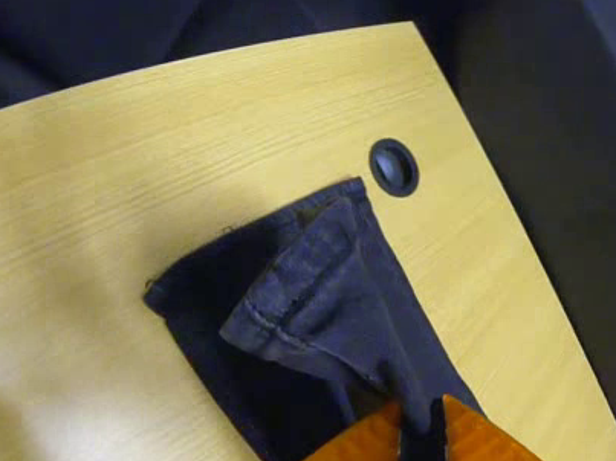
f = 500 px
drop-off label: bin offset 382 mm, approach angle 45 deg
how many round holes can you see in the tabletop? one
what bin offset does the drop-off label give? The bin offset is 382 mm.
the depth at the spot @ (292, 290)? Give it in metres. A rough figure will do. 0.17 m
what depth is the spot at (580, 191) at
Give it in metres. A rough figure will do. 0.44 m
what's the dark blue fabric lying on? a light wood tabletop
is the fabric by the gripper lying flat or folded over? folded over
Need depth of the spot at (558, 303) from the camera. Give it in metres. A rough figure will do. 0.52 m
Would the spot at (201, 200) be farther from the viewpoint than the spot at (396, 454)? yes
